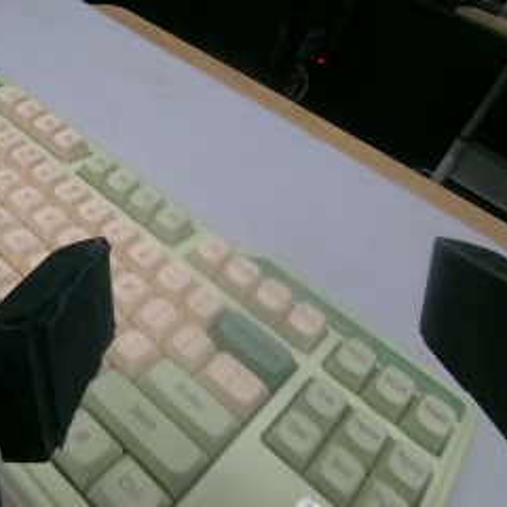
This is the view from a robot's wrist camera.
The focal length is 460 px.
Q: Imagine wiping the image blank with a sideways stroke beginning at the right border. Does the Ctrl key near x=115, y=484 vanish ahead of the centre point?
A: no
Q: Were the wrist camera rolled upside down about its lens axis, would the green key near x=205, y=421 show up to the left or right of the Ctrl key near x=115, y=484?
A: left
